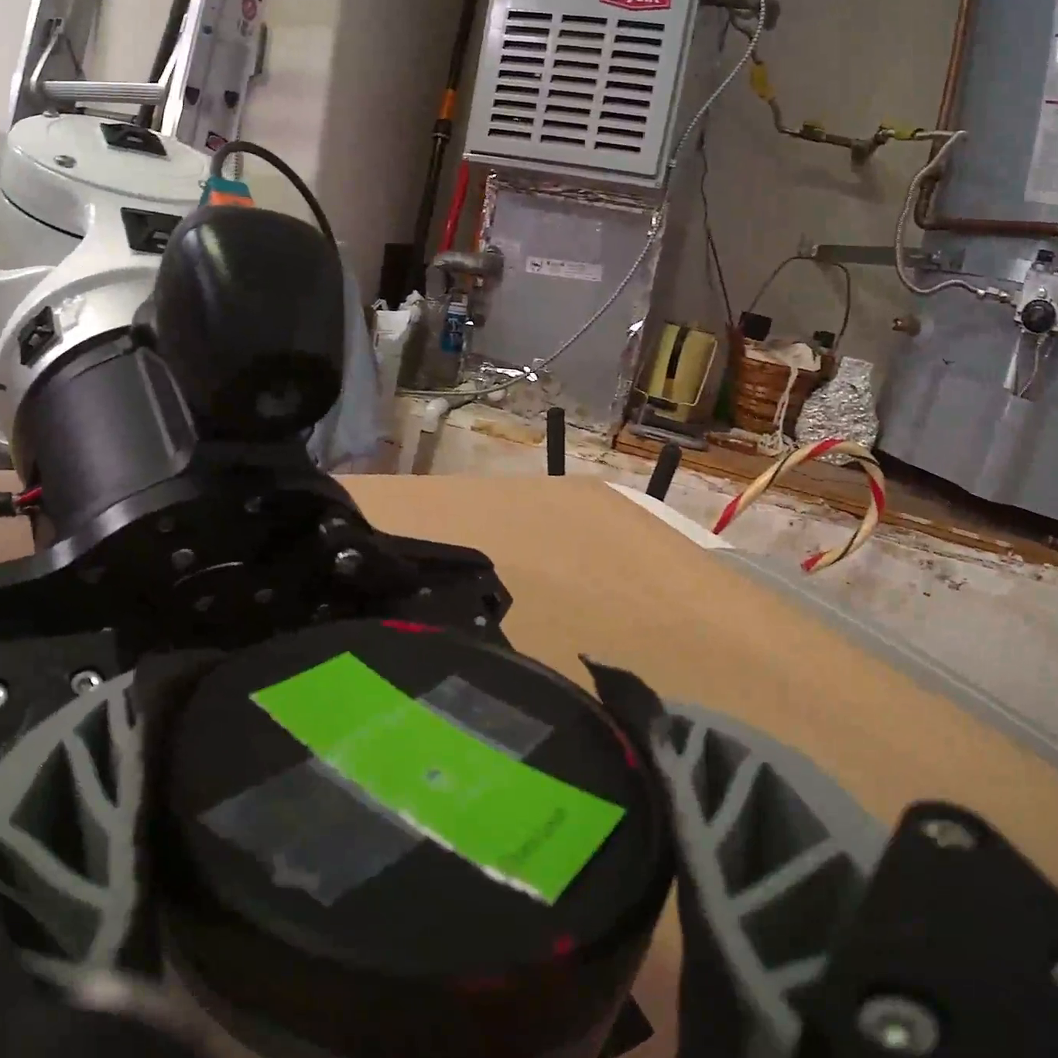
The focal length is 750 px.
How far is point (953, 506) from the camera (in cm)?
127.3
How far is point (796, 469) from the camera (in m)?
1.326
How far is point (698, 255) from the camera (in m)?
1.763
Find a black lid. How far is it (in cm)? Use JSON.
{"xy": [426, 968], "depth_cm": 7.0}
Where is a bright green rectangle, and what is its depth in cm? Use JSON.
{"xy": [522, 824], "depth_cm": 8.8}
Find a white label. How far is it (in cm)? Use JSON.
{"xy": [535, 265], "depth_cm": 149.6}
